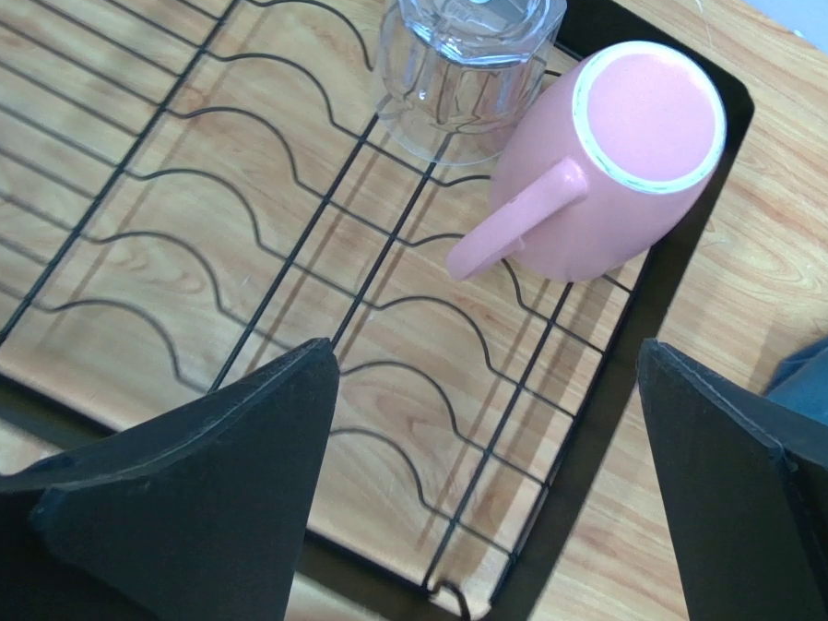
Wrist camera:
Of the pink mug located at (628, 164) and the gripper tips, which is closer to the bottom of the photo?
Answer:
The gripper tips
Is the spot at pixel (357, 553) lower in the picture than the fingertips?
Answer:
Yes
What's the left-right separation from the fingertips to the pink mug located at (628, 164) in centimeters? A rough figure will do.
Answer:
Right: 5 centimetres
